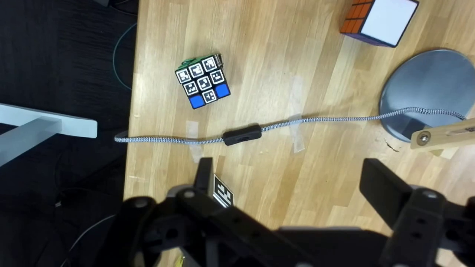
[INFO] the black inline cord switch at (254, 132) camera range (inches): 16.3
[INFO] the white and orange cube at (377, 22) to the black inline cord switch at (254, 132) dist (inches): 8.3
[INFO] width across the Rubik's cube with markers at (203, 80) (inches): 2.1
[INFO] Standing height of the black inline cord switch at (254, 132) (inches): 0.8
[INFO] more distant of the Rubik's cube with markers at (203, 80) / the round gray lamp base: round gray lamp base
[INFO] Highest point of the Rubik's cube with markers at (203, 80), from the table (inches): 2.2
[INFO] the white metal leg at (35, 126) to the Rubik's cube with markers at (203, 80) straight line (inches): 37.5
